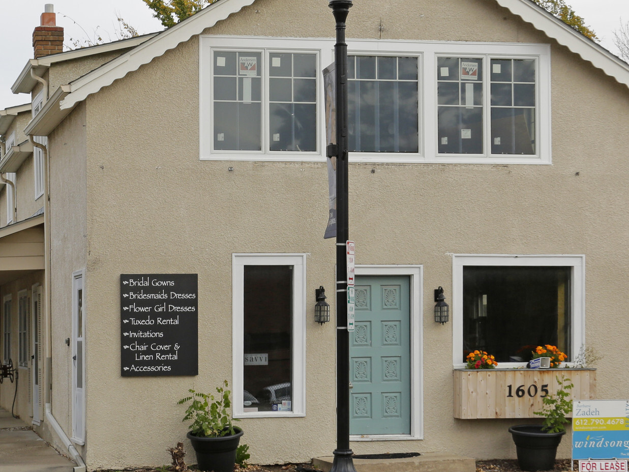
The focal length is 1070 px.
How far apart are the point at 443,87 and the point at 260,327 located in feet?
12.5

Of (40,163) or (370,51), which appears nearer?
(370,51)

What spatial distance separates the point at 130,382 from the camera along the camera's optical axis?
12551 millimetres

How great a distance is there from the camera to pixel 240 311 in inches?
508

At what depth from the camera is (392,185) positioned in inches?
521

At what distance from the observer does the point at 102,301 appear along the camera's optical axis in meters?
12.5

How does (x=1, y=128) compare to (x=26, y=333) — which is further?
(x=1, y=128)

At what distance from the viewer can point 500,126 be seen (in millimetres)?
13604

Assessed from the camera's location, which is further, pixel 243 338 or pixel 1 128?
pixel 1 128

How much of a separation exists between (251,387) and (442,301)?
2555 millimetres

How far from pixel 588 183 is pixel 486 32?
2343 millimetres

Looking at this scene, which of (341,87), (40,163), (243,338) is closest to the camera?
(341,87)

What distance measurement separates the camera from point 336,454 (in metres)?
10.3

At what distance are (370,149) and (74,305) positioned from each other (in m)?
4.26

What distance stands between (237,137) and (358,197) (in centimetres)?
166

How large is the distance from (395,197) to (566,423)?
3.44 m

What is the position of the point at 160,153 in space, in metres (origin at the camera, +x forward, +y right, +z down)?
(12.73, -1.83, -0.99)

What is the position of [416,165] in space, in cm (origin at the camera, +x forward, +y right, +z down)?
(1331, 127, -89)

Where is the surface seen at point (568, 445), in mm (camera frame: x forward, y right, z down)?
(13403, 3174, 2609)

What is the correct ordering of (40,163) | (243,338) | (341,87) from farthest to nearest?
1. (40,163)
2. (243,338)
3. (341,87)

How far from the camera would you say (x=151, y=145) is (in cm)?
1272

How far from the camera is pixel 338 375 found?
9.87m

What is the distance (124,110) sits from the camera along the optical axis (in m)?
12.7
